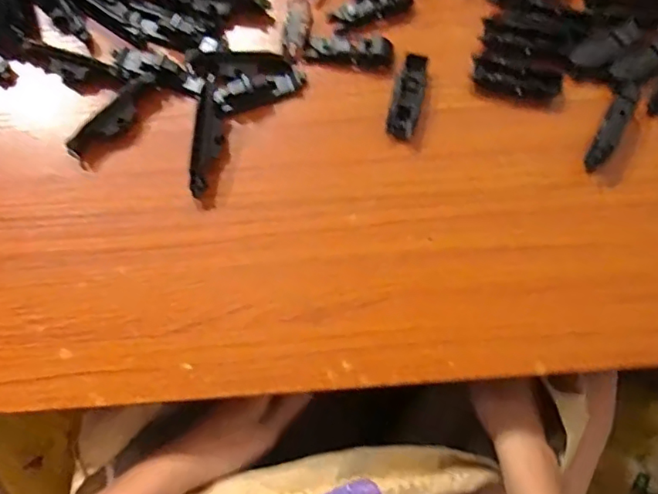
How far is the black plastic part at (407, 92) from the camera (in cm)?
38.9
